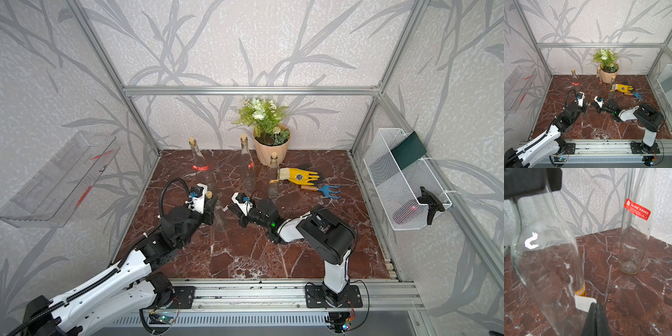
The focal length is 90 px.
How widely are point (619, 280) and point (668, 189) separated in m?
0.46

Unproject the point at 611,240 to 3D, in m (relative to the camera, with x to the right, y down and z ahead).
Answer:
(0.124, -0.055, 0.489)

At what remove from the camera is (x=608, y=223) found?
2.184 ft

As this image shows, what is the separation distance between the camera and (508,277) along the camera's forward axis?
1.108 ft

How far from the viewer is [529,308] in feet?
0.79

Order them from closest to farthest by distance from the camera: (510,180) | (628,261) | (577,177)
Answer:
(510,180) < (628,261) < (577,177)

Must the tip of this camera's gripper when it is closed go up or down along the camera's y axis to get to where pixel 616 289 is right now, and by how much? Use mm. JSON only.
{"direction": "down", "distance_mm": 47}

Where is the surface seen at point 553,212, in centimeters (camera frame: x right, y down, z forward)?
(-2.7, -2.9, 7.6)

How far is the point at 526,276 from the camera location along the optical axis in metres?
0.08

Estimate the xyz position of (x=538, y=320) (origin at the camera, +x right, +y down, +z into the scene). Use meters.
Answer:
(-0.109, 0.141, 0.218)

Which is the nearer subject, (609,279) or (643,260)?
(609,279)

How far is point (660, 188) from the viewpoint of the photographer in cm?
43.3

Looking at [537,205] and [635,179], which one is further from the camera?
[635,179]

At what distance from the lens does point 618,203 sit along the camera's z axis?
2.054 feet

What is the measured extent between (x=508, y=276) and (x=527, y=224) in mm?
360

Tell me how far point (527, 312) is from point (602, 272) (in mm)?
219

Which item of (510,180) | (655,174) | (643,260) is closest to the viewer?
(510,180)

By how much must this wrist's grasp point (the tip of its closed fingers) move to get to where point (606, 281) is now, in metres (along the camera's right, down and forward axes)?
(0.049, 0.034, 0.187)

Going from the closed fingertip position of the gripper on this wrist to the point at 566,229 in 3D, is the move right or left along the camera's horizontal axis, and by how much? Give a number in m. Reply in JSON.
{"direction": "left", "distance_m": 0.026}

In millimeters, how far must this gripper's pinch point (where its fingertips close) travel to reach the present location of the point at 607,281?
199

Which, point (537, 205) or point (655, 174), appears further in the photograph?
point (655, 174)

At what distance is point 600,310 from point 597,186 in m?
0.60

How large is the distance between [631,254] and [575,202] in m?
0.43

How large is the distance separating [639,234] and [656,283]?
0.486 feet

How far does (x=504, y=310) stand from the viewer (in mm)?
246

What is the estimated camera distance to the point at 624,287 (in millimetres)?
260

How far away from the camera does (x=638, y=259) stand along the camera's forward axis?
26.5 cm
